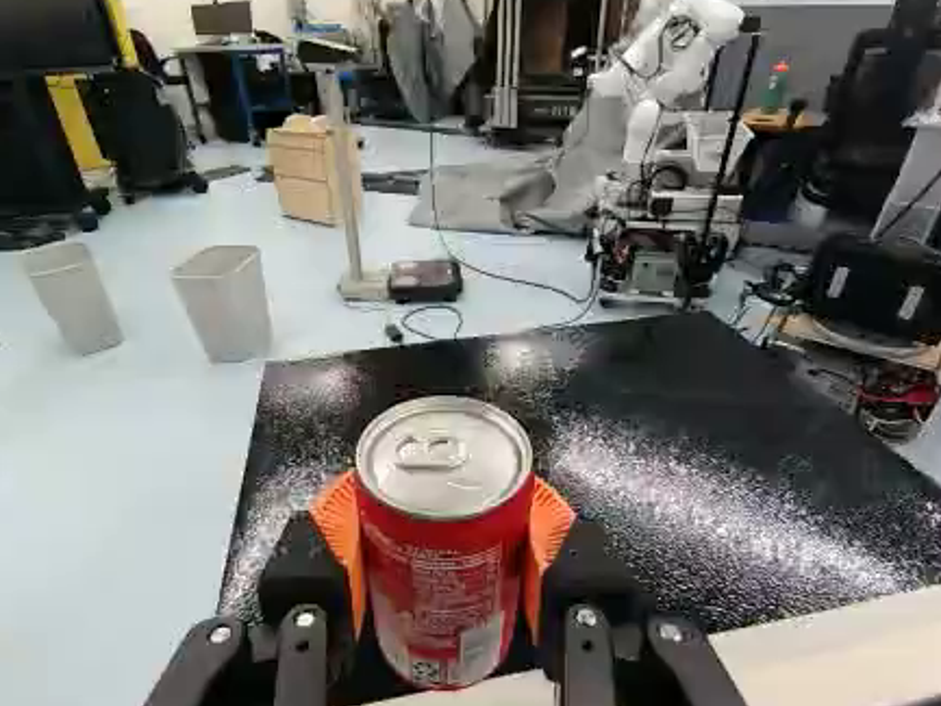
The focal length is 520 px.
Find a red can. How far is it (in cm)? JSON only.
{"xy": [444, 568], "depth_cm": 15.9}
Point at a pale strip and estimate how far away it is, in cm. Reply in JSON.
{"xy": [846, 681], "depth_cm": 24.3}
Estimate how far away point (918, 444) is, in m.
1.58
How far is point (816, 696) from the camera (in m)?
0.24
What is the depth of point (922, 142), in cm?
133.8
